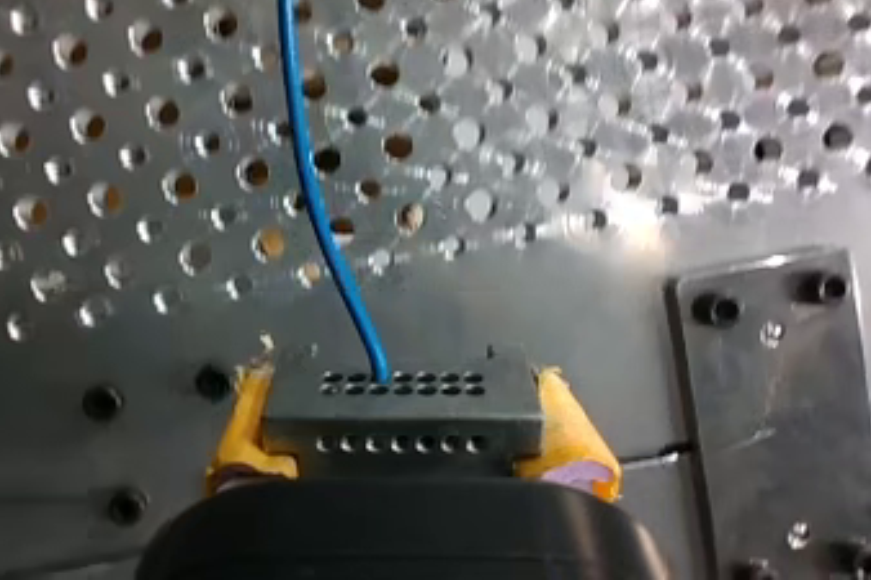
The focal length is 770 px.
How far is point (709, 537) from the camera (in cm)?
22.5
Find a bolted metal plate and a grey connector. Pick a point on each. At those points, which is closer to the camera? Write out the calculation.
Bolted metal plate: at (779, 398), depth ≈ 21.9 cm
Grey connector: at (400, 408), depth ≈ 11.3 cm
Compare the depths: 11.3 < 21.9
Answer: grey connector
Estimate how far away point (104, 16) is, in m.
0.206
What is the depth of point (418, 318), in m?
0.216
